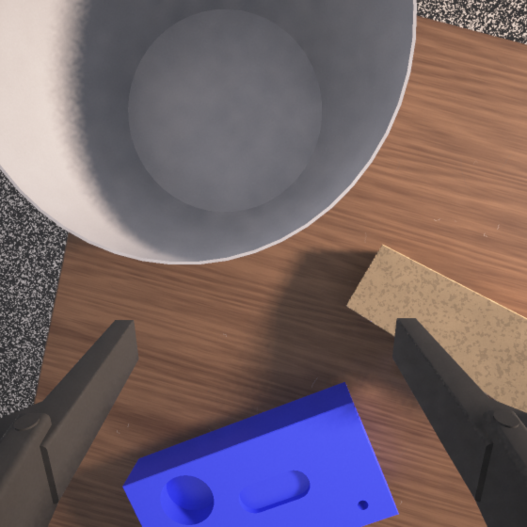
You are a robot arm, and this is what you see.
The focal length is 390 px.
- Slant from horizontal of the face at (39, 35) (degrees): 82
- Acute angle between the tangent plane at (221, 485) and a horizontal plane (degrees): 0
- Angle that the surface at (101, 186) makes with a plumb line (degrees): 10
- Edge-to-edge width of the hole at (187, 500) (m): 0.04
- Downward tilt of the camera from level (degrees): 82
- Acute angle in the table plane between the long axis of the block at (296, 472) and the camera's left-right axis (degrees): 23
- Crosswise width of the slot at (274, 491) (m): 0.02
